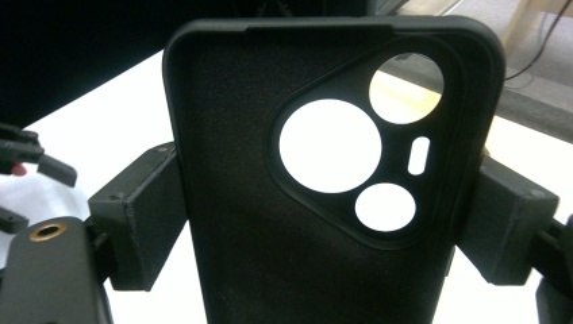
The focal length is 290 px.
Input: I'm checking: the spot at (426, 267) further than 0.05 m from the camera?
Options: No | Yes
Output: Yes
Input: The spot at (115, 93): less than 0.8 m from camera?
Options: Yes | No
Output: Yes
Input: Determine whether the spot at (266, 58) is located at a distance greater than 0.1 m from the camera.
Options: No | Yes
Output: No
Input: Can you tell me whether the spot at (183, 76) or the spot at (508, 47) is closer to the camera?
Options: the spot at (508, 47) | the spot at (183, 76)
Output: the spot at (183, 76)
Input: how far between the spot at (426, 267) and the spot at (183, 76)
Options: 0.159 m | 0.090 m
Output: 0.090 m
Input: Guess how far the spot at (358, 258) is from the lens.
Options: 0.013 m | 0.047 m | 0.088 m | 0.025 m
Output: 0.088 m
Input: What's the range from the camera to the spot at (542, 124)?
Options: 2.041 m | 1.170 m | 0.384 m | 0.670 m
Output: 1.170 m
